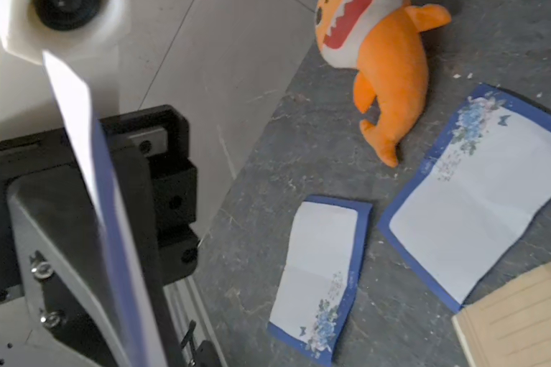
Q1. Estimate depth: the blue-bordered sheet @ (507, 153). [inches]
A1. 16.6

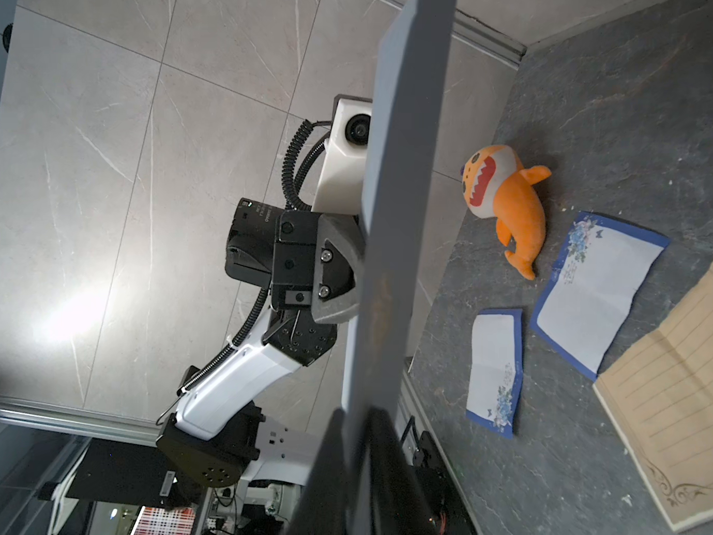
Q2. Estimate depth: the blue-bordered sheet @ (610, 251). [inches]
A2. 16.4

